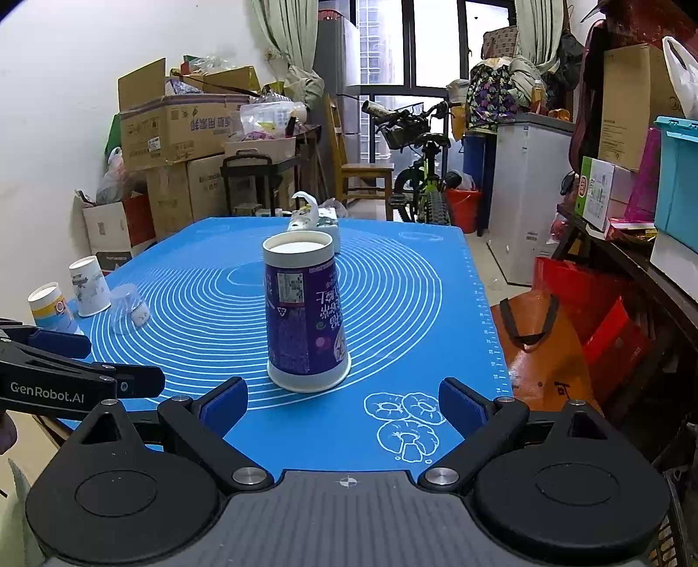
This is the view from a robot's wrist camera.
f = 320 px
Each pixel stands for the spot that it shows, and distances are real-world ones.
Say how far the spot at pixel (443, 544) is from the spot at pixel (496, 89). Answer in a sentence.
The spot at pixel (496, 89) lies at a distance from the spot at pixel (443, 544) of about 220.9 cm.
I need the actual distance from the spot at pixel (330, 302) to the spot at pixel (282, 345), not the on-screen one. Answer in a sentence.
A straight line from the spot at pixel (330, 302) to the spot at pixel (282, 345) would be 5.4 cm long.
Range to the spot at pixel (443, 544)? Answer in a sentence.
From where the picture was taken, the spot at pixel (443, 544) is about 4.0 cm away.
For this image, determine the depth of the spot at pixel (282, 345). Answer in a sentence.
In this image, the depth of the spot at pixel (282, 345) is roughly 26.3 cm.
Kindly provide the distance between the spot at pixel (199, 59) and the spot at pixel (364, 49). Answer in a sentence.
The segment joining the spot at pixel (199, 59) and the spot at pixel (364, 49) has a length of 184.6 cm.
What's the camera depth reading for the spot at pixel (199, 59)? Answer in a sentence.
The photo places the spot at pixel (199, 59) at a depth of 129.9 cm.
